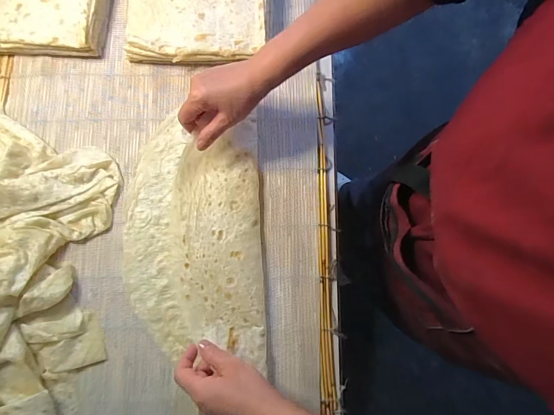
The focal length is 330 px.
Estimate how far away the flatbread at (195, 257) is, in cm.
48.1
